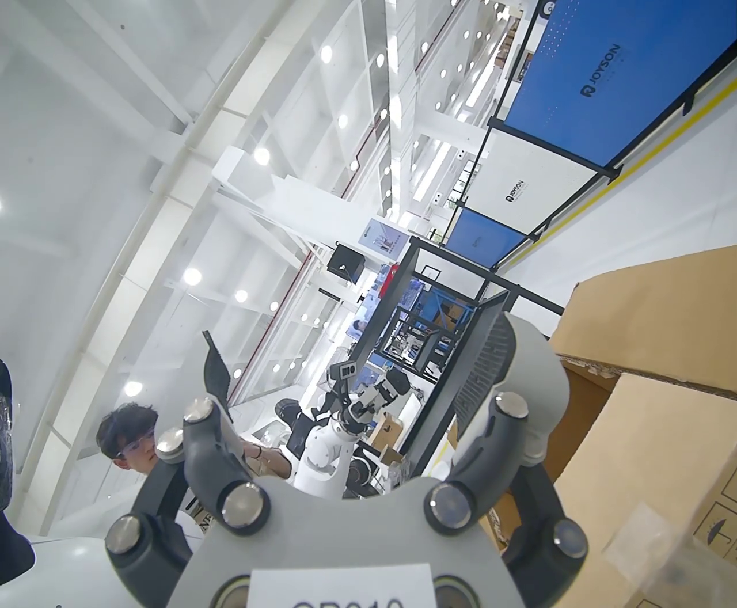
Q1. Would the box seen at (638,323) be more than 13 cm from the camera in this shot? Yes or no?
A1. Yes.

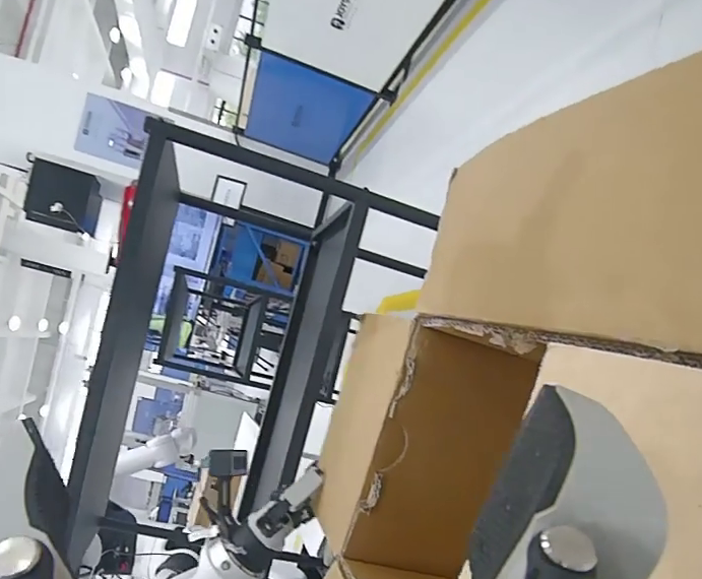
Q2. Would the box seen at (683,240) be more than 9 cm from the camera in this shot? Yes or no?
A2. Yes.

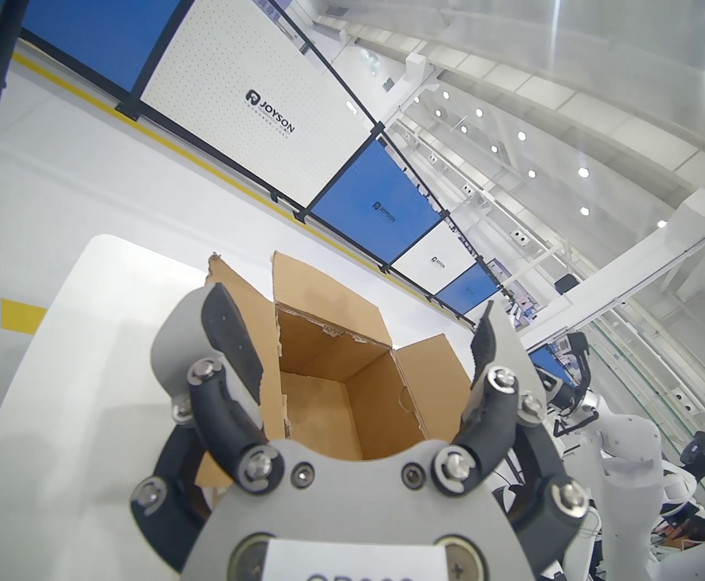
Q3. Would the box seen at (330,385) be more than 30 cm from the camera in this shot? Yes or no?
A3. Yes.

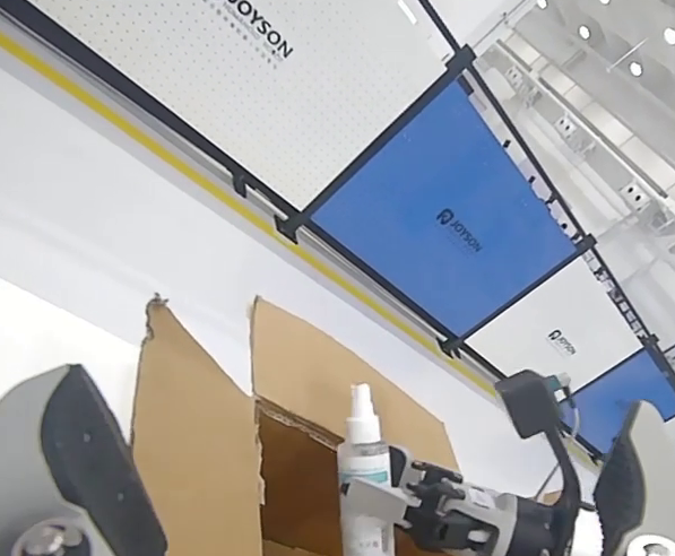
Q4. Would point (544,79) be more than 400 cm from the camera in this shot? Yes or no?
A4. Yes.

